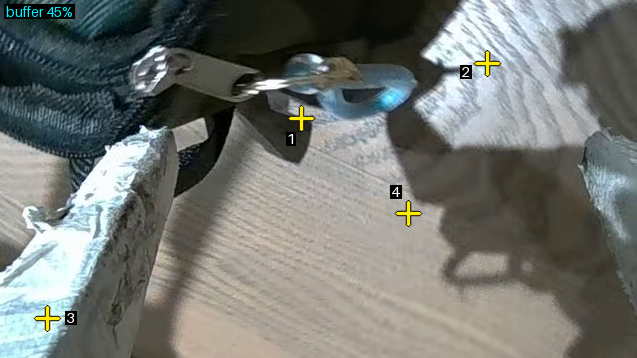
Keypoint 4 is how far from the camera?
~30.4 cm.
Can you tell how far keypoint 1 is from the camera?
~31.2 cm.
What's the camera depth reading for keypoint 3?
~7.4 cm.
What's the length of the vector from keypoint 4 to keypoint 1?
~8.2 cm.
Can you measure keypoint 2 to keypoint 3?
~24.3 cm.
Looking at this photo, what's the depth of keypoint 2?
~26.9 cm.
